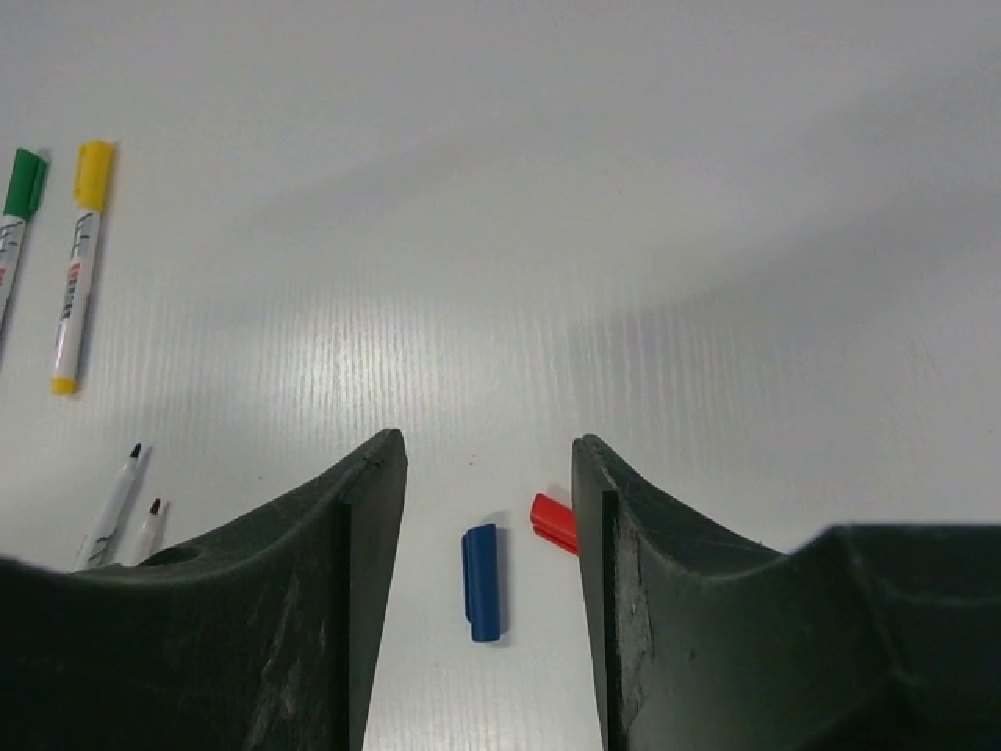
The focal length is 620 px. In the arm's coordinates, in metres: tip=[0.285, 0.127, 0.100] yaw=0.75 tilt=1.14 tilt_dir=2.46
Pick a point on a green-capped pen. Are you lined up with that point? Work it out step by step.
Green-capped pen: pixel (28, 171)
Spot straight below the gripper: (573, 470)
Gap right in the image: about -0.305 m
Gap up in the image: about 0.172 m
Image right, in the arm's axes = (cos(yaw), sin(yaw)) = (cos(0.75), sin(0.75)) = (0.732, 0.682)
Image up, in the arm's axes = (-sin(yaw), cos(yaw)) = (-0.682, 0.732)
Move = gap right * image right + gap up * image up = -0.305 * (0.732, 0.682) + 0.172 * (-0.682, 0.732) = (-0.341, -0.082) m
New position = tip + move = (0.285, 0.127) + (-0.341, -0.082) = (-0.056, 0.045) m
Distance to move = sqrt((-0.341)^2 + (-0.082)^2) = 0.351 m
Lined up (within 0.02 m)? 0.351 >= 0.02, so no
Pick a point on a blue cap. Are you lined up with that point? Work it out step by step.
Blue cap: pixel (480, 585)
Spot straight below the gripper: (573, 470)
Gap right in the image: about -0.034 m
Gap up in the image: about -0.042 m
Image right, in the arm's axes = (cos(yaw), sin(yaw)) = (cos(0.75), sin(0.75)) = (0.732, 0.682)
Image up, in the arm's axes = (-sin(yaw), cos(yaw)) = (-0.682, 0.732)
Move = gap right * image right + gap up * image up = -0.034 * (0.732, 0.682) + (-0.042) * (-0.682, 0.732) = (0.004, -0.054) m
New position = tip + move = (0.285, 0.127) + (0.004, -0.054) = (0.289, 0.073) m
Distance to move = sqrt(0.004^2 + (-0.054)^2) = 0.054 m
Lined up (within 0.02 m)? 0.054 >= 0.02, so no
